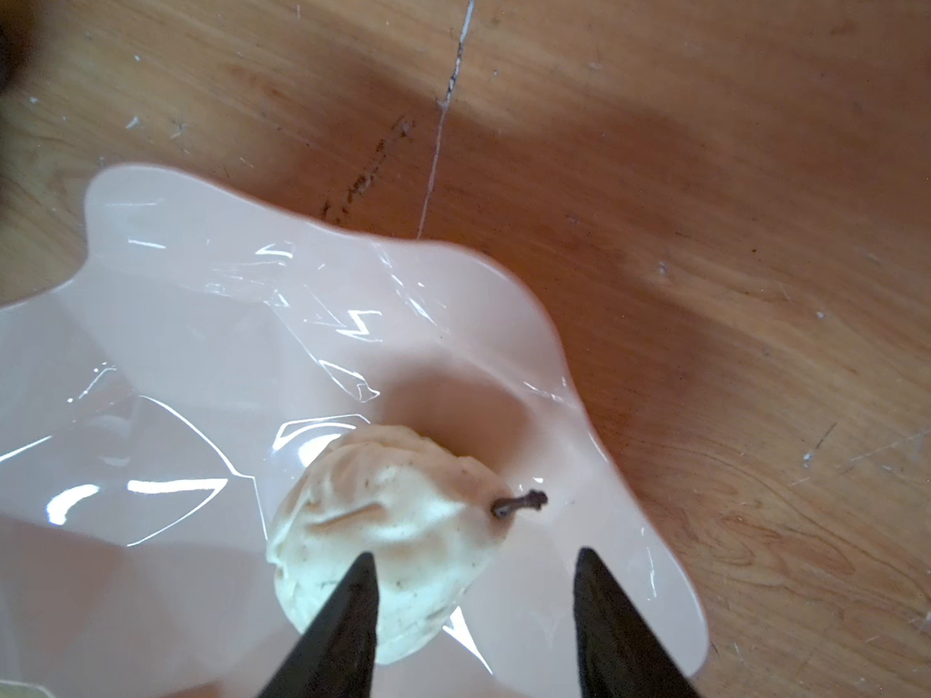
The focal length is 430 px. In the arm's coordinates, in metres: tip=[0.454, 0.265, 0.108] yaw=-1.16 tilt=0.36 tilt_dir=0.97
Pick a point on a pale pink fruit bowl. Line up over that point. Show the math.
Pale pink fruit bowl: at (13, 355)
Where the gripper would land: (488, 510)
Error right in the image ≈ -0.152 m
Error up in the image ≈ 0.035 m
Image right, in the arm's axes = (cos(yaw), sin(yaw)) = (cos(-1.16), sin(-1.16)) = (0.399, -0.917)
Image up, in the arm's axes = (-sin(yaw), cos(yaw)) = (0.917, 0.399)
Move = error right × image right + error up × image up = -0.152 × (0.399, -0.917) + 0.035 × (0.917, 0.399) = (-0.029, 0.153) m
New position = tip + move = (0.454, 0.265) + (-0.029, 0.153) = (0.425, 0.418) m
Length of the move = √((-0.029)² + 0.153²) = 0.156 m
Lined up already (within 0.02 m)? 0.156 ≥ 0.02, so no
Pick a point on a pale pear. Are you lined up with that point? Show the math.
Pale pear: at (383, 521)
Where the gripper would land: (488, 510)
Error right in the image ≈ -0.028 m
Error up in the image ≈ -0.005 m
Image right, in the arm's axes = (cos(yaw), sin(yaw)) = (cos(-1.16), sin(-1.16)) = (0.399, -0.917)
Image up, in the arm's axes = (-sin(yaw), cos(yaw)) = (0.917, 0.399)
Move = error right × image right + error up × image up = -0.028 × (0.399, -0.917) + (-0.005) × (0.917, 0.399) = (-0.016, 0.024) m
New position = tip + move = (0.454, 0.265) + (-0.016, 0.024) = (0.438, 0.289) m
Length of the move = √((-0.016)² + 0.024²) = 0.029 m
Lined up (within 0.02 m)? 0.029 ≥ 0.02, so no
